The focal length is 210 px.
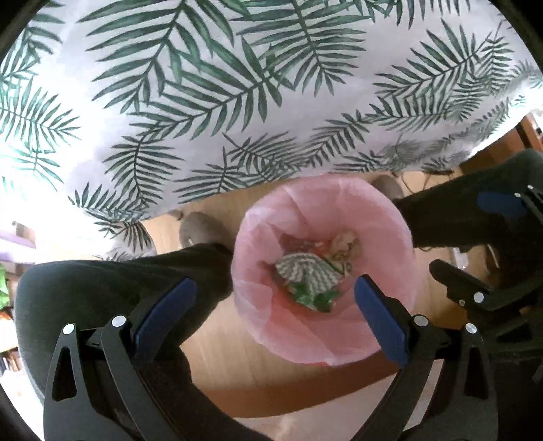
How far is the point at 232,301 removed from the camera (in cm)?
54.2

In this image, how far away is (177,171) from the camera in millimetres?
188

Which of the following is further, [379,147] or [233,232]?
[233,232]

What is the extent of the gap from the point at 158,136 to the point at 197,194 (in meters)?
0.102

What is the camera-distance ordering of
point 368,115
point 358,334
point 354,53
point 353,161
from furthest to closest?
point 358,334 → point 353,161 → point 368,115 → point 354,53

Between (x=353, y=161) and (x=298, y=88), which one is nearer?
(x=298, y=88)

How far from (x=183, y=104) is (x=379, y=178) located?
23.74 inches

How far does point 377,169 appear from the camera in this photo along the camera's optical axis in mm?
284

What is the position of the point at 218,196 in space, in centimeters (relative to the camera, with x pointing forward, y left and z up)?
(59.1, 14.9, 7.3)

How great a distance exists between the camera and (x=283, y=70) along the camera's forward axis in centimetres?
10.7

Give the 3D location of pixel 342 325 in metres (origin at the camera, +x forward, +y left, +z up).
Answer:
(0.340, -0.137, -0.193)

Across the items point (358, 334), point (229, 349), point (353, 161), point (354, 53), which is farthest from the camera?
point (229, 349)

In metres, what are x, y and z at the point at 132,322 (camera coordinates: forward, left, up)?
(0.064, 0.056, -0.041)

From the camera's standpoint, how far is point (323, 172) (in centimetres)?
26.7

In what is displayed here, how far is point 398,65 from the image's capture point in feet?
0.315

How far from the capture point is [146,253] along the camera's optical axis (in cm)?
33.7

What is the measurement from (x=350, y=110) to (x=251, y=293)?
260 millimetres

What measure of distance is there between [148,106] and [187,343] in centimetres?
62.1

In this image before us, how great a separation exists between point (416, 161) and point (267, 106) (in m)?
0.283

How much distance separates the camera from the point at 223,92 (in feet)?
0.380

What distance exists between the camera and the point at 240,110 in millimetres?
136

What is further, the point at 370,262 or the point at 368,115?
the point at 370,262

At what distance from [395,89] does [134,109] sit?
198mm
